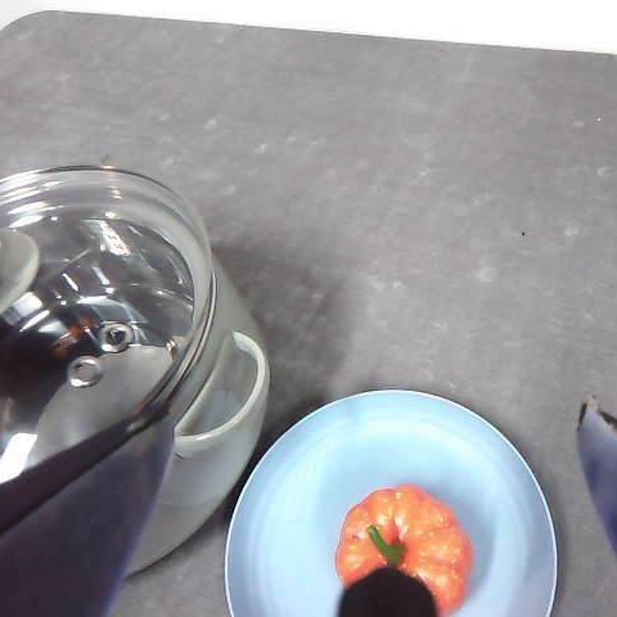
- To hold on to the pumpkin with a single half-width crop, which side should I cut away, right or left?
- Left
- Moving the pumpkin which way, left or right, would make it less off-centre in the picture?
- Left
